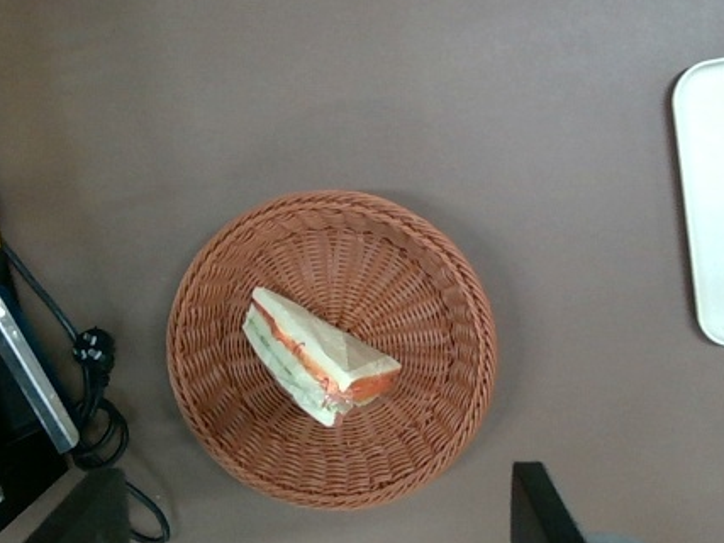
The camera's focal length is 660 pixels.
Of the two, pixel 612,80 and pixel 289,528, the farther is pixel 289,528.
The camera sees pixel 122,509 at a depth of 15.2 cm.
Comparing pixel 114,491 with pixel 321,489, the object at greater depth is pixel 321,489.
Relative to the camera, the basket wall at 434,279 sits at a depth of 59.9 cm.
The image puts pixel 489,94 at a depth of 58.8 cm.
